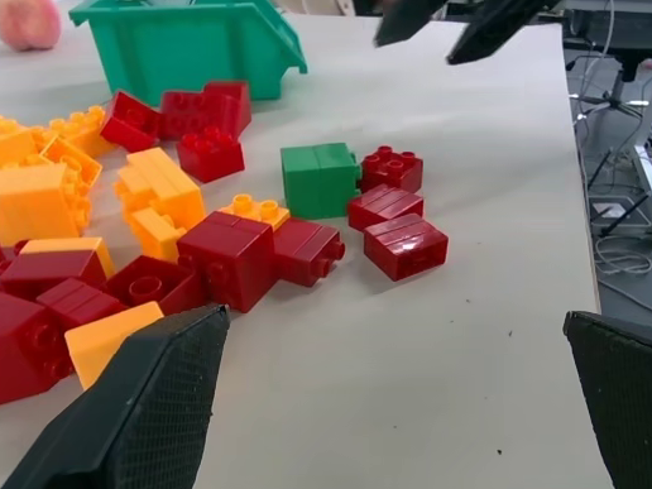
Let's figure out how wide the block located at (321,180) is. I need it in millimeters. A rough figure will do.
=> 41 millimeters.
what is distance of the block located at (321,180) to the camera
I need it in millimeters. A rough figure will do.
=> 269 millimeters.
